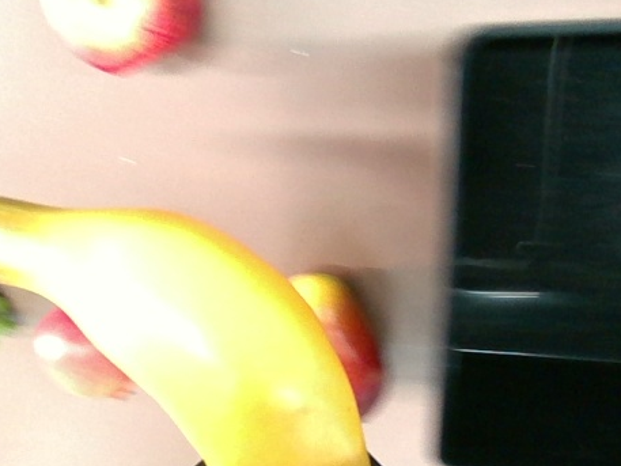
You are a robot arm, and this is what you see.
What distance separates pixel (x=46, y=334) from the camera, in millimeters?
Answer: The camera is 381 millimeters from pixel (x=46, y=334).
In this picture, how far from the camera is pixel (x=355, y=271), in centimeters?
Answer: Depth: 36.5 centimeters.
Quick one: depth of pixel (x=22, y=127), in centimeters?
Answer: 37.5 centimeters, roughly.
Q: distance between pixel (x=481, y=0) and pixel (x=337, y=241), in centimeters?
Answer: About 16.7 centimeters.
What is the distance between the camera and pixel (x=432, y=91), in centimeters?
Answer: Around 30.2 centimeters.
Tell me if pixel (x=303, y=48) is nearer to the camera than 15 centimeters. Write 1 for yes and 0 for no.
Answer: 0
